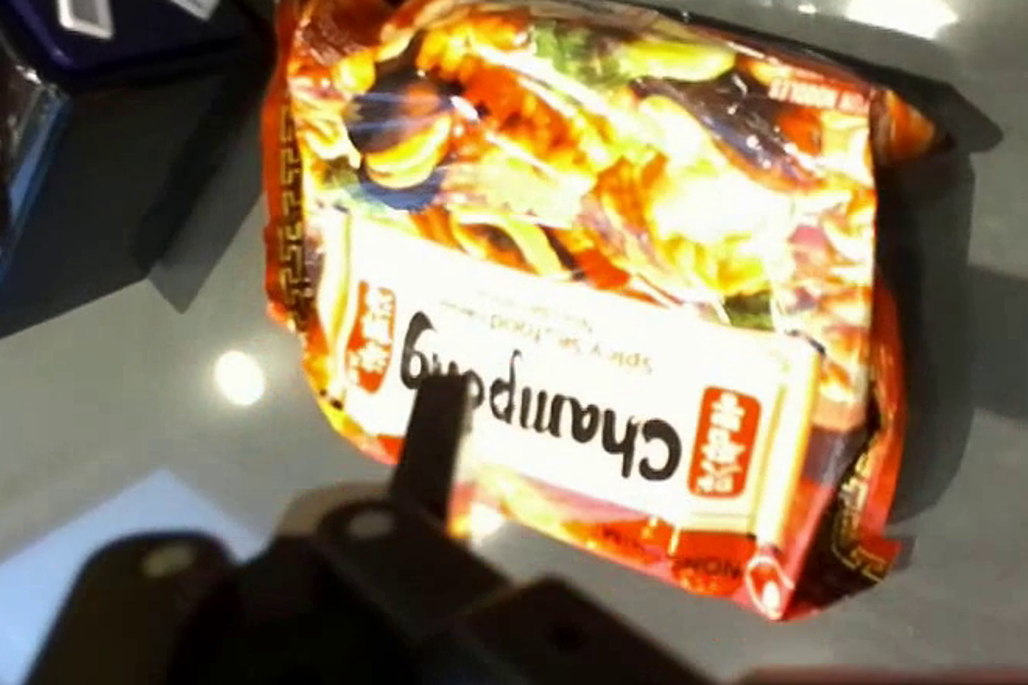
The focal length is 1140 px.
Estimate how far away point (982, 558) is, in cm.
27.7
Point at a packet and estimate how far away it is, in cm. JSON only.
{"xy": [575, 167], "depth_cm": 24.2}
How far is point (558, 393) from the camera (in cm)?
26.0
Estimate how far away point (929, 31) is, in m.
0.241
